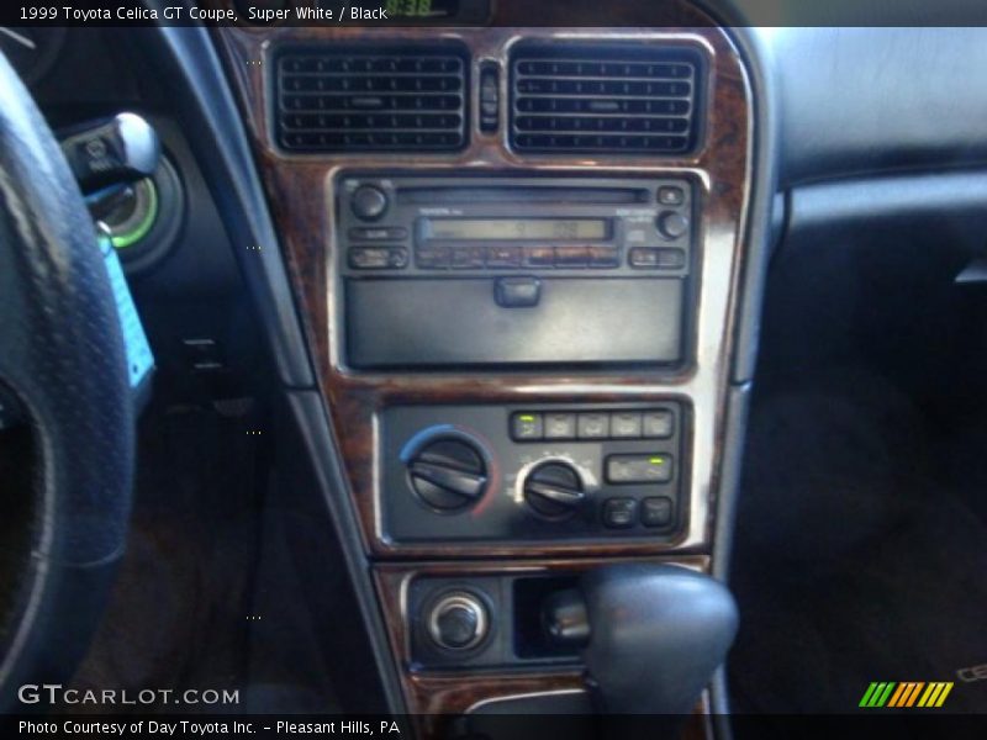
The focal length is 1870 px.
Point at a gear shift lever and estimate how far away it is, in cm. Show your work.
Location: (645, 635)
Opposite edges: (544, 616), (727, 648)
Apparent span = sqrt((727 - 544)^2 + (648 - 616)^2) = 186 px
Real span ≈ 9.8 cm
Depth = focal length * real span / apparent span = 1870 * 9.8 / 186 = 98.5 cm
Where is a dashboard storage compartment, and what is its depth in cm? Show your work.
Location: (513, 329)
Opposite edges: (348, 324), (681, 322)
Apparent span = sqrt((681 - 348)^2 + (324 - 322)^2) = 333 px
Real span ≈ 18.7 cm
Depth = focal length * real span / apparent span = 1870 * 18.7 / 333 = 105.0 cm
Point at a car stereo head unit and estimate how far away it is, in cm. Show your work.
Location: (512, 270)
Opposite edges: (337, 270), (692, 268)
Apparent span = sqrt((692 - 337)^2 + (270 - 268)^2) = 355 px
Real span ≈ 19.7 cm
Depth = focal length * real span / apparent span = 1870 * 19.7 / 355 = 103.8 cm
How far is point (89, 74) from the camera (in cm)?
101.0
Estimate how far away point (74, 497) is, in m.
0.762
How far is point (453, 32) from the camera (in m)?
0.997
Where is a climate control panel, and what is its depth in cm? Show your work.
Location: (532, 472)
Opposite edges: (379, 477), (687, 468)
Apparent span = sqrt((687 - 379)^2 + (477 - 468)^2) = 308 px
Real span ≈ 17.5 cm
Depth = focal length * real span / apparent span = 1870 * 17.5 / 308 = 106.2 cm
